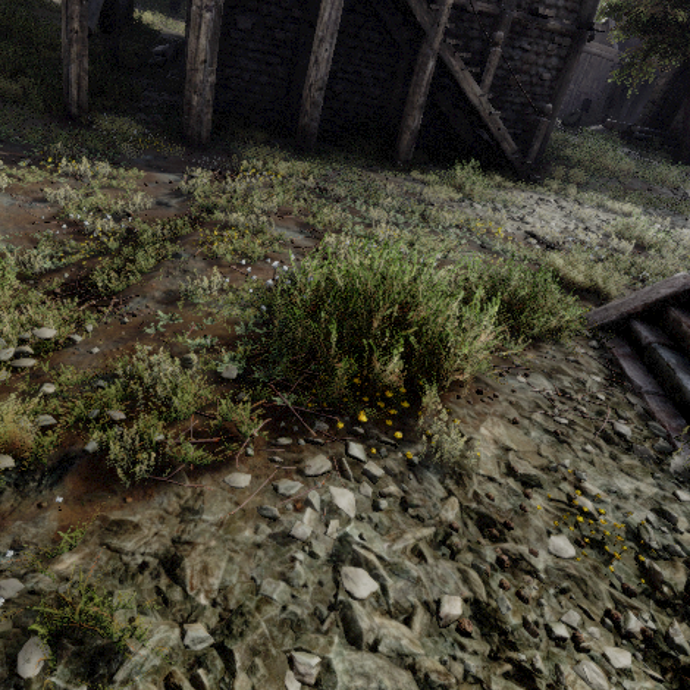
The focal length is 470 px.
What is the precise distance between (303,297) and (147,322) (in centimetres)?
130

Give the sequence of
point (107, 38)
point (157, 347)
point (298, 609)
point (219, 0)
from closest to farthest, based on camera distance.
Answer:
point (298, 609)
point (157, 347)
point (219, 0)
point (107, 38)

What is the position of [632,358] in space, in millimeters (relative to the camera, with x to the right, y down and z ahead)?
(2772, 131, 4722)

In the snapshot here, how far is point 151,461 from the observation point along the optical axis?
98.2 inches

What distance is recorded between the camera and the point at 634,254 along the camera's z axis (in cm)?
831

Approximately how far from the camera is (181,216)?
6.18 m

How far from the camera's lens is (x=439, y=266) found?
6.00 metres

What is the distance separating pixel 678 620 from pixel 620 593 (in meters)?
0.27

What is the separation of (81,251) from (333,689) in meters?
5.24

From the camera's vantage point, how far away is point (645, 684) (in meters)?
2.10

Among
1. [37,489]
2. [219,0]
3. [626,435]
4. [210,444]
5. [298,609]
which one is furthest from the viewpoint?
[219,0]

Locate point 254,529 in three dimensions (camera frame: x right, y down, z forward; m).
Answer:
(-0.45, 0.90, 2.29)

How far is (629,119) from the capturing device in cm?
4304

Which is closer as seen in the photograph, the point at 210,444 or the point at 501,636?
the point at 501,636

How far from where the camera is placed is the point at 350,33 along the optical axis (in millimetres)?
11405

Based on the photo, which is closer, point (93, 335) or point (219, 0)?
point (93, 335)

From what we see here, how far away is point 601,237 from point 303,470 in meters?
8.59

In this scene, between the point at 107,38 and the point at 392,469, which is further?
the point at 107,38

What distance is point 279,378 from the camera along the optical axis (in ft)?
10.5

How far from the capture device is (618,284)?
633 centimetres

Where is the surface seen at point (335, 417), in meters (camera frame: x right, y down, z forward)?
(-0.07, 0.46, 2.99)

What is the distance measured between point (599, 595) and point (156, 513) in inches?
87.7

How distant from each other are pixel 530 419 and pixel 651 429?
1033mm
